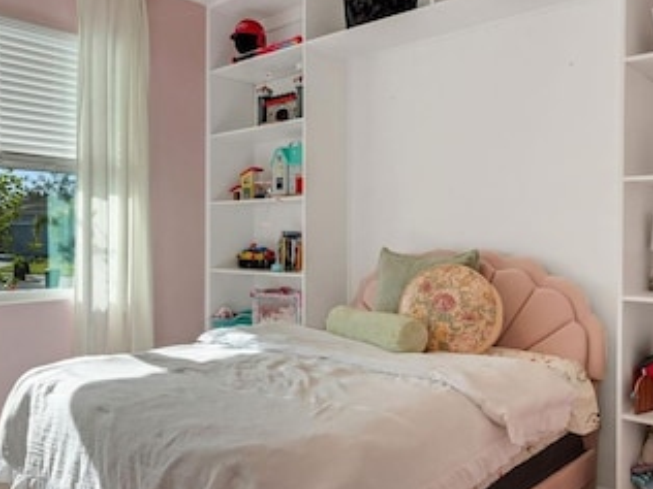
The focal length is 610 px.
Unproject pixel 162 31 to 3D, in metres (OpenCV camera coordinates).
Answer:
(-1.06, -1.36, 3.85)

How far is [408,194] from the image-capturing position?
136 inches

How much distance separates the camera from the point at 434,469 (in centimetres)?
166

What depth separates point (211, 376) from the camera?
2105 mm

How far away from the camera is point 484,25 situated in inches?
123

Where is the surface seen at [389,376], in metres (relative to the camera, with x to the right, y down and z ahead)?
(0.22, 0.46, 2.14)

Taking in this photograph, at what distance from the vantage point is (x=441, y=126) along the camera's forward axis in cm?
332

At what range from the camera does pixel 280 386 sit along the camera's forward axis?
1.99 metres

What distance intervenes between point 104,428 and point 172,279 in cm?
230

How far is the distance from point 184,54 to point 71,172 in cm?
112

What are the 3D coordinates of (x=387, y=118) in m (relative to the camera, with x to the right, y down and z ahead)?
(0.34, -0.73, 3.53)

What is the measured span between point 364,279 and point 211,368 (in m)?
1.49

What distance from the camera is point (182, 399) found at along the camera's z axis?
182 centimetres

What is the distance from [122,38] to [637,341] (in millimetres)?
3092

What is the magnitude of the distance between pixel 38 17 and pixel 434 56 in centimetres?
220

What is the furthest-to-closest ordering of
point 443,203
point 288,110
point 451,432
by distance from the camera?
point 288,110, point 443,203, point 451,432

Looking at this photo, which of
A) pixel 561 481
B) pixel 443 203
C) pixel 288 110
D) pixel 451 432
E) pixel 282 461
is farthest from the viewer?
pixel 288 110

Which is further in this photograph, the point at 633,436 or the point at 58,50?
the point at 58,50

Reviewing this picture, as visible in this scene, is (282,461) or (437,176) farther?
(437,176)

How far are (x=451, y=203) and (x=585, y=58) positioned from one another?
3.06ft

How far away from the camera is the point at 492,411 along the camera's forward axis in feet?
6.32

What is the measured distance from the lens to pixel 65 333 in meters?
3.44

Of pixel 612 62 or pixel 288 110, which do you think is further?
pixel 288 110
